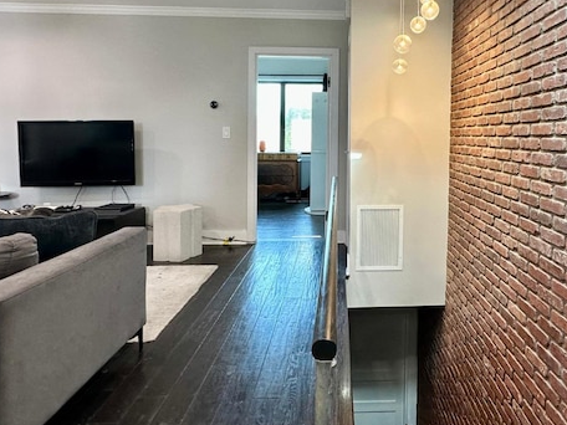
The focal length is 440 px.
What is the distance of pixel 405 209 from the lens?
365 centimetres

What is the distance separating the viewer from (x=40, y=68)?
490 centimetres

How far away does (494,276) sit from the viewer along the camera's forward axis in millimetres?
2718

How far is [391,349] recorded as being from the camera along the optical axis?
4940 mm

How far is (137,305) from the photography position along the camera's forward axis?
8.59 feet

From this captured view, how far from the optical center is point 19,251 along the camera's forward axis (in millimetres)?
1894

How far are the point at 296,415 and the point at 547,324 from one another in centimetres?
124

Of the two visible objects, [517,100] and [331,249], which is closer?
[331,249]

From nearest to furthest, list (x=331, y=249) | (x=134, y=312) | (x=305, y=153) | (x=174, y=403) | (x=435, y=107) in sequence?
(x=331, y=249) → (x=174, y=403) → (x=134, y=312) → (x=435, y=107) → (x=305, y=153)

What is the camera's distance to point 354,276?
12.4 feet

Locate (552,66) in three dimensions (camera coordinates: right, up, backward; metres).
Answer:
(1.27, 0.69, -1.96)

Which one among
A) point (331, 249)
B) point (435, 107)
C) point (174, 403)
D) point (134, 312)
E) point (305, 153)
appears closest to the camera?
point (331, 249)

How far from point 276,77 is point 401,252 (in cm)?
578

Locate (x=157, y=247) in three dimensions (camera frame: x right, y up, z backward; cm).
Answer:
(-125, -34, -450)

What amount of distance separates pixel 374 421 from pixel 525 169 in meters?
3.77

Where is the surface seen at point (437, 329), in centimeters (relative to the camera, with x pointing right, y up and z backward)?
(143, -108, -406)

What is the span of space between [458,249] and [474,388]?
1006 millimetres

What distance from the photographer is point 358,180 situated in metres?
3.64

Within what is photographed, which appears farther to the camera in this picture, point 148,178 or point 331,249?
point 148,178

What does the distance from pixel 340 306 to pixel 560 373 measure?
1.60 meters

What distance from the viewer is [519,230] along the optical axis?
7.82 feet

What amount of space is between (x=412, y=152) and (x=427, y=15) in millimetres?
1419

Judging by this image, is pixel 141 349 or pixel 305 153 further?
pixel 305 153
